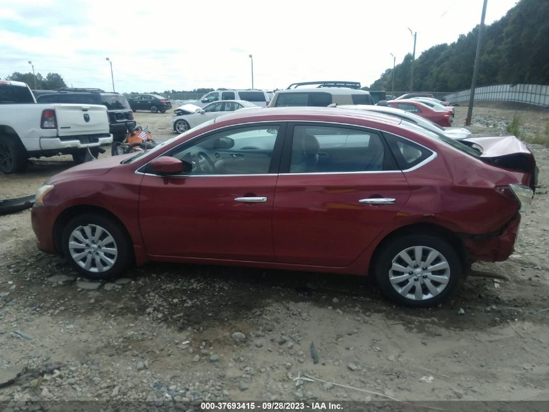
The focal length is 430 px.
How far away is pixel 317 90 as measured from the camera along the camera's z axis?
1148cm

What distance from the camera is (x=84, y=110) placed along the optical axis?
30.5 ft

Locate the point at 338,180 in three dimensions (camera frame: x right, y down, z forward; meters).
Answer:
(0.55, -0.22, 3.68)

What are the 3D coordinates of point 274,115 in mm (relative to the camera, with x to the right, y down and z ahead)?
(3, -841, 3994)

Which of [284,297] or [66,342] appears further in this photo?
[284,297]

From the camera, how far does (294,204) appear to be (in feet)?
12.1

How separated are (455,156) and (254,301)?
2.15m

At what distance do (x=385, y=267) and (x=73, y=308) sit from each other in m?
2.76

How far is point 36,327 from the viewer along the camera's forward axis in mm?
3533

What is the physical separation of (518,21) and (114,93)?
44.4m

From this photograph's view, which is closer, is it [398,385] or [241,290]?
[398,385]

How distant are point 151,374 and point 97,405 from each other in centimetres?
39

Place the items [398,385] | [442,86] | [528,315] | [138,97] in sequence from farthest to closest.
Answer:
1. [442,86]
2. [138,97]
3. [528,315]
4. [398,385]

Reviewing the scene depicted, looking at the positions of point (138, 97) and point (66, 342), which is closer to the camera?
point (66, 342)

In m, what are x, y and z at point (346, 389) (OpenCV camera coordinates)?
(0.47, 1.21, 2.83)

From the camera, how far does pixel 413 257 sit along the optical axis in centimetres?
367

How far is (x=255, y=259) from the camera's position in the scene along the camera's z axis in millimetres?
3951

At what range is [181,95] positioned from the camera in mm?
64510

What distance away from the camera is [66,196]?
4.16m

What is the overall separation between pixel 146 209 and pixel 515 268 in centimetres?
386

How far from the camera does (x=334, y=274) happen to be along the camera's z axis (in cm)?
447

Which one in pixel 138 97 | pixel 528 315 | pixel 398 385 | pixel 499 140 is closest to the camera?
pixel 398 385

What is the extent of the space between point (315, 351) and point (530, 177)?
2331 mm
